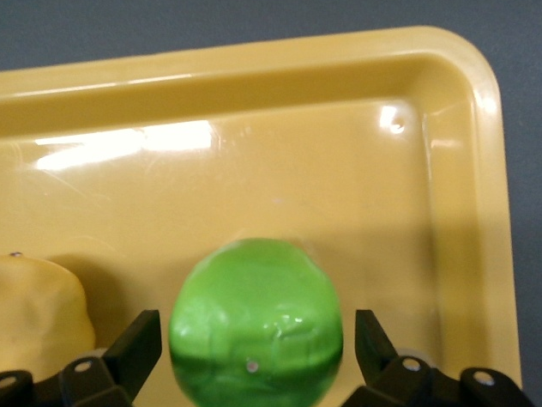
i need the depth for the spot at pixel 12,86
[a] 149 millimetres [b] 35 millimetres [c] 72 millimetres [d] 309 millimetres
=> a
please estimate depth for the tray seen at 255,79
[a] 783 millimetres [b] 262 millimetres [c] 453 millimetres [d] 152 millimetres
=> d
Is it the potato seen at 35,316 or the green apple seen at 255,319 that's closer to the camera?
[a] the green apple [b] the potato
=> a
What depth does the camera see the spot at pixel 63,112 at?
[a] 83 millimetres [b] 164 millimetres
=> b
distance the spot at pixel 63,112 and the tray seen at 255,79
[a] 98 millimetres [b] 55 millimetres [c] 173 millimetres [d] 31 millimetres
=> a
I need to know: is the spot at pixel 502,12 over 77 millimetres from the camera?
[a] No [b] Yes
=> b
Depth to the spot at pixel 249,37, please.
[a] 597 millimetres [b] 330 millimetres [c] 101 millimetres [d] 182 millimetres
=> d
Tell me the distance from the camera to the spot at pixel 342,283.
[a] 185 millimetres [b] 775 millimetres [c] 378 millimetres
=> a
